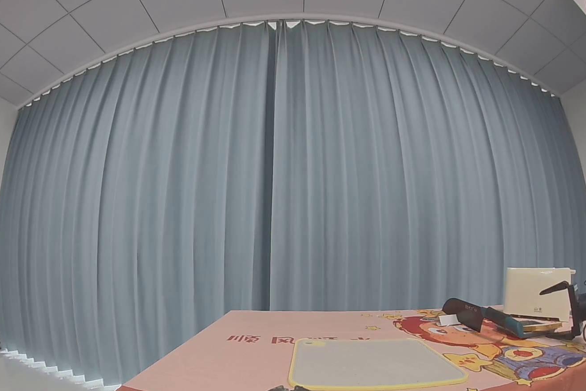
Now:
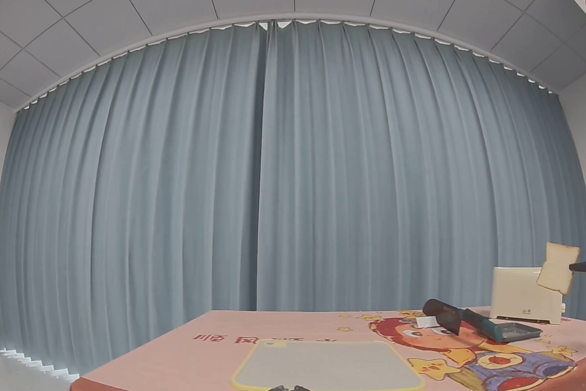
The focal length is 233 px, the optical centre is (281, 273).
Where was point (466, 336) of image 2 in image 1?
[487, 333]
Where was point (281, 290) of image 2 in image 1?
[293, 290]
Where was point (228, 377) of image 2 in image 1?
[282, 377]
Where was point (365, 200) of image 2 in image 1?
[376, 201]
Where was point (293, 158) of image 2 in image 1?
[305, 159]
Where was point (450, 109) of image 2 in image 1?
[457, 111]
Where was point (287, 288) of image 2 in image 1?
[299, 288]
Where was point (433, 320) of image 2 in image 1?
[454, 318]
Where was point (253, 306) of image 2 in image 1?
[266, 306]
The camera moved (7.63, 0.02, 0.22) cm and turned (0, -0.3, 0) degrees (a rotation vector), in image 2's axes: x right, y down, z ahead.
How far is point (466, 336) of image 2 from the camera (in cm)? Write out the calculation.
In image 1: (487, 333)
Lens distortion: too large to triangulate
Depth ≈ 42.0 cm
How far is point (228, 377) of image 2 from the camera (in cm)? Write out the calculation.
In image 1: (282, 377)
Lens distortion: too large to triangulate
Depth ≈ 30.6 cm
